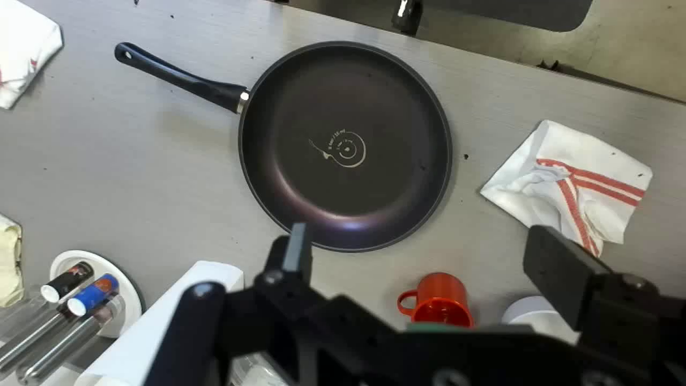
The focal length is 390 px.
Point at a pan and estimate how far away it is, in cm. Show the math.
Location: (346, 143)
Edge pixels: (240, 162), (362, 44)
Size in the image = sqrt((362 - 240)^2 + (162 - 44)^2) = 170 px
Real size ≈ 25.8 cm
Depth = focal length * real size / size in the image = 390 * 25.8 / 170 = 59.2 cm
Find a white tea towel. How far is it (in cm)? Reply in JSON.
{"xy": [570, 184], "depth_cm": 48.0}
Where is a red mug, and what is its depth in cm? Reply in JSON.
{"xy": [439, 292], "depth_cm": 60.1}
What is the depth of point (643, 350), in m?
0.086
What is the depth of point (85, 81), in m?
0.689
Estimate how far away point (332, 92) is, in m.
0.588
